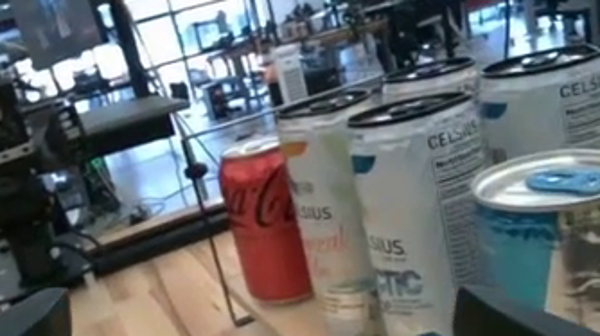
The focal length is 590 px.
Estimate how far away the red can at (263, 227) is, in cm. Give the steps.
Real size ≈ 12.4 cm
Endpoints: (245, 143), (280, 303)
Apparent size = sqrt((280 - 245)^2 + (303 - 143)^2) = 164 px
Distance from the camera = focal length * real size / apparent size = 590 * 12.4 / 164 = 44.6 cm
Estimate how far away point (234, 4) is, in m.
5.060
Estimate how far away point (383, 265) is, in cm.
26.7
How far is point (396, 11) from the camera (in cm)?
461.5
